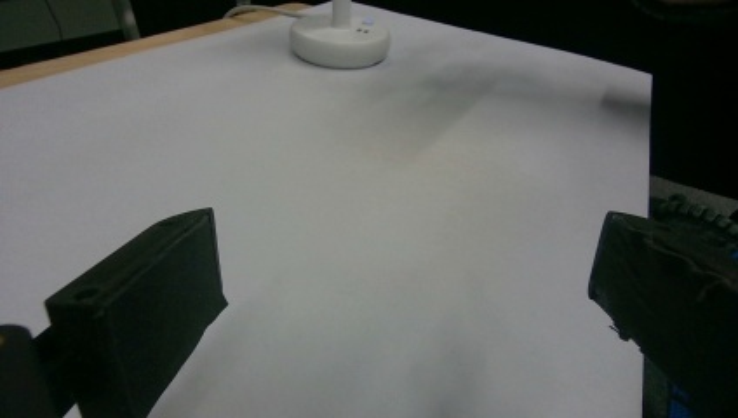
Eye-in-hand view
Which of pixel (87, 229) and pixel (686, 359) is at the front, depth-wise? Pixel (686, 359) is the nearer one.
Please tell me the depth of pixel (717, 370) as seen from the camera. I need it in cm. Its depth is about 6.1 centimeters.
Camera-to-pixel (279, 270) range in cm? Roughly 19.9 centimeters from the viewpoint.
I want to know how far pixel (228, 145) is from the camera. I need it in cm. Its depth is about 28.7 centimeters.
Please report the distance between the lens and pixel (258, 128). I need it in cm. 31.0 centimeters.
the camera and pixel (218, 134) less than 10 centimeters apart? nope
